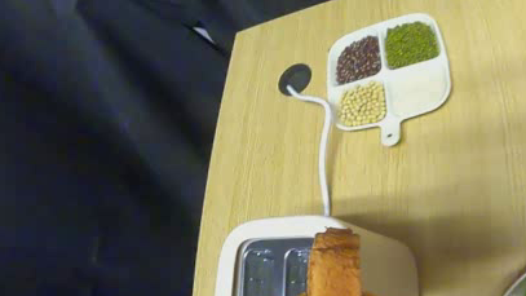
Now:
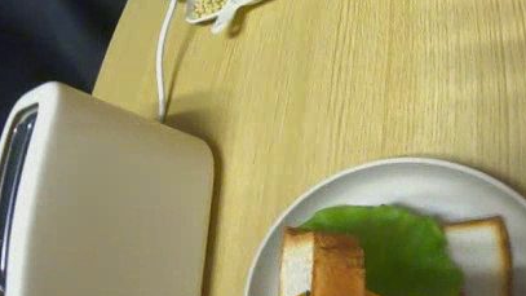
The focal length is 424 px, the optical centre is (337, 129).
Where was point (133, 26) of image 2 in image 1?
[248, 119]
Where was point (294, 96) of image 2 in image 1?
[478, 200]
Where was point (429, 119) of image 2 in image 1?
out of view
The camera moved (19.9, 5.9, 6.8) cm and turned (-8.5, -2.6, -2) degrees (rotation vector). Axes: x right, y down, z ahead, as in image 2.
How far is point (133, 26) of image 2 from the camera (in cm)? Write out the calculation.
Same point in image 1: (248, 119)
Lens distortion: too large to triangulate
Depth by eye ≈ 57.3 cm
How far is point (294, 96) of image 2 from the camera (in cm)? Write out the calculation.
Same point in image 1: (478, 200)
Lens distortion: too large to triangulate
Depth by eye ≈ 34.9 cm
